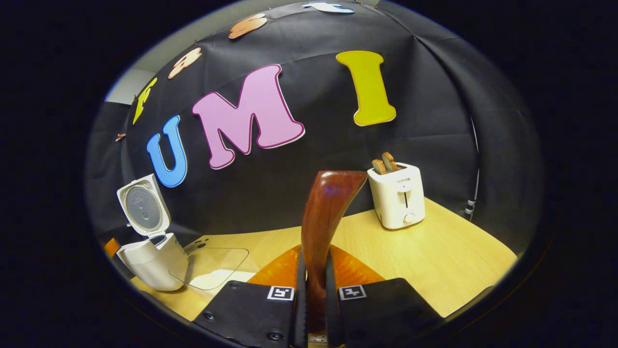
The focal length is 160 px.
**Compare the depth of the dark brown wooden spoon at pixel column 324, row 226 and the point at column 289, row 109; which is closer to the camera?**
the dark brown wooden spoon at pixel column 324, row 226

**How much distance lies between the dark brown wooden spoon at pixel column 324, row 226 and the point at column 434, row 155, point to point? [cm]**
55.9cm

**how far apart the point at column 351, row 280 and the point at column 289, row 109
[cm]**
45.9cm

